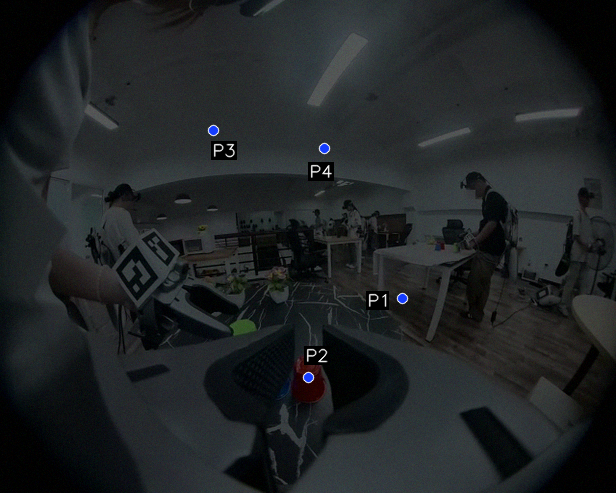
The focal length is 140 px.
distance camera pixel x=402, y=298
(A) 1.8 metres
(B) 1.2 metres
(A) 1.8 metres

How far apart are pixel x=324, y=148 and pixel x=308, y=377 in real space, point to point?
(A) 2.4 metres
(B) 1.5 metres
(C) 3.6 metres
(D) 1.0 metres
(C) 3.6 metres

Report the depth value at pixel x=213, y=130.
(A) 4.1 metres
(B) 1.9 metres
(B) 1.9 metres

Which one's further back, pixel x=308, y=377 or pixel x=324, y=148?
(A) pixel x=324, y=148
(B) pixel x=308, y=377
(A) pixel x=324, y=148

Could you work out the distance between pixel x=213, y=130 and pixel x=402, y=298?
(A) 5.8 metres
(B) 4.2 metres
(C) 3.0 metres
(B) 4.2 metres

